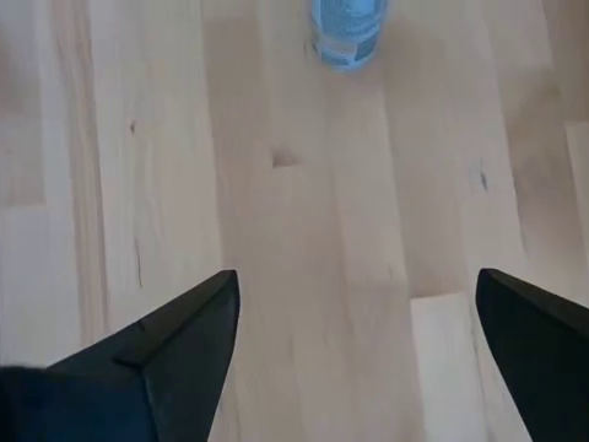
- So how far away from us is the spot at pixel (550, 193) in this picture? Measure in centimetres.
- Approximately 30.2 centimetres
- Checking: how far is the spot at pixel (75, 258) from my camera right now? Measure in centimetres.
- Approximately 33.2 centimetres
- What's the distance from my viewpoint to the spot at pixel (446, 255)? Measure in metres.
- Approximately 0.306 metres
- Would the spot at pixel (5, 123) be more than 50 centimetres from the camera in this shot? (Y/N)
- N
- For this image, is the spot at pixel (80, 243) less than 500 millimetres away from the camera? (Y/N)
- Y
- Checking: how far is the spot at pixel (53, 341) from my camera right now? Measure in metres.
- Approximately 0.329 metres
